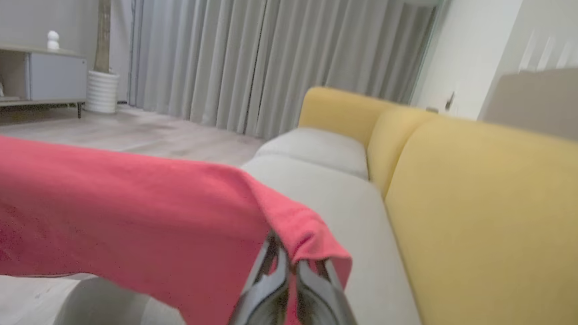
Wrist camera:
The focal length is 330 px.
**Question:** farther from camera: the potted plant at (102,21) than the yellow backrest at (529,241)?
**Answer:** Yes.

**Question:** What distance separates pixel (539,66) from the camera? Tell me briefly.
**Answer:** 1.32 m, roughly.

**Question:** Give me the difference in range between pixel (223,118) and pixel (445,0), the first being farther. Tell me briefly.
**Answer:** By about 0.75 m.

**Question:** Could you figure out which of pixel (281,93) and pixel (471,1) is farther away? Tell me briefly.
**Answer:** Pixel (281,93) is the farther one.

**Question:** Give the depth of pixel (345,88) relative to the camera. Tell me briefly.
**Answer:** Pixel (345,88) sits about 3.39 m away.

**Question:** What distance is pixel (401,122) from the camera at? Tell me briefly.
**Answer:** About 1.55 m.

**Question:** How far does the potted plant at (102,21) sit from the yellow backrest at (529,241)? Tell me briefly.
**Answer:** I'd say 3.41 m.

